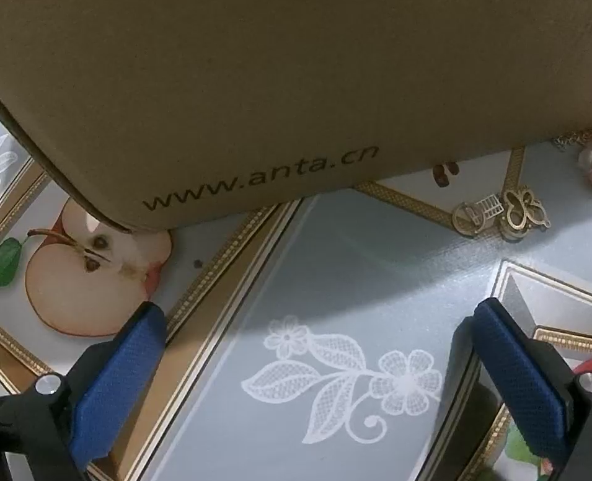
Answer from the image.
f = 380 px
Pick the farther one: the cardboard box @ (317, 22) or point (506, 462). Point (506, 462).
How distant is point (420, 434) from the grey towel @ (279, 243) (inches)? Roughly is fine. I don't see the grey towel anywhere in the frame.
Compute the depth of the fruit-print table @ (365, 278) in camera coordinates. (Unit: inches) Roughly is fine. 5 inches.
